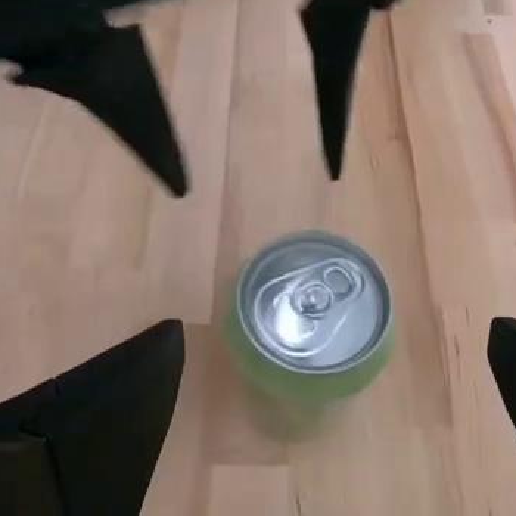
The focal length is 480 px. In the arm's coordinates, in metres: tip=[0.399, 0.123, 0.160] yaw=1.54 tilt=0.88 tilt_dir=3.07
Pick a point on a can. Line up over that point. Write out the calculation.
Can: at (308, 323)
Spot straight below the gripper: (300, 445)
Offset right in the image: about -0.005 m
Offset up in the image: about 0.024 m
Image right, in the arm's axes = (cos(yaw), sin(yaw)) = (cos(1.54), sin(1.54)) = (0.031, 1.000)
Image up, in the arm's axes = (-sin(yaw), cos(yaw)) = (-1.000, 0.031)
Move = offset right * image right + offset up * image up = -0.005 * (0.031, 1.000) + 0.024 * (-1.000, 0.031) = (-0.024, -0.004) m
New position = tip + move = (0.399, 0.123) + (-0.024, -0.004) = (0.375, 0.119) m
Distance to move = sqrt((-0.024)^2 + (-0.004)^2) = 0.024 m
Already lined up (within 0.02 m)? 0.024 >= 0.02, so no
